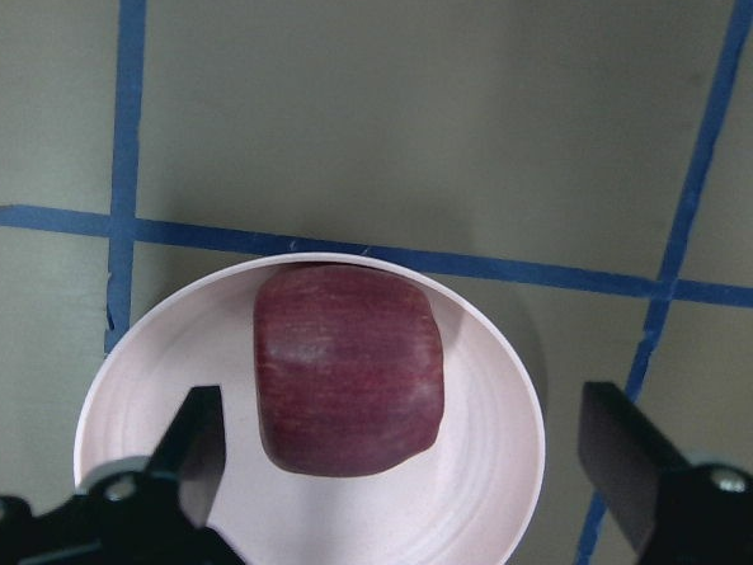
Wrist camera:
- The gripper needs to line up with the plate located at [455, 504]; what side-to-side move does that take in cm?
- 3.4 cm to the right
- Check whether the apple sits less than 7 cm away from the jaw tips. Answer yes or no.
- yes
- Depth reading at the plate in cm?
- about 28.7 cm
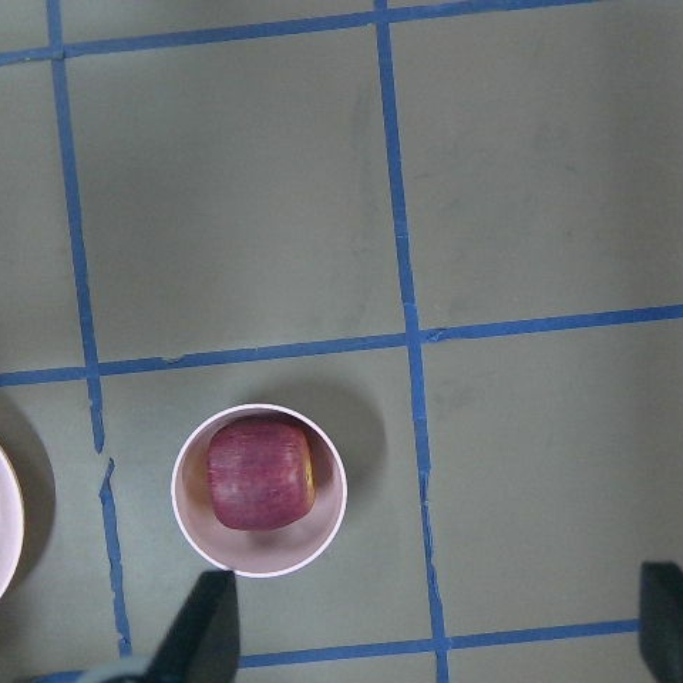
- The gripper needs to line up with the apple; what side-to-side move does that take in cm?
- 9.9 cm to the left
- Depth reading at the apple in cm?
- about 44.9 cm
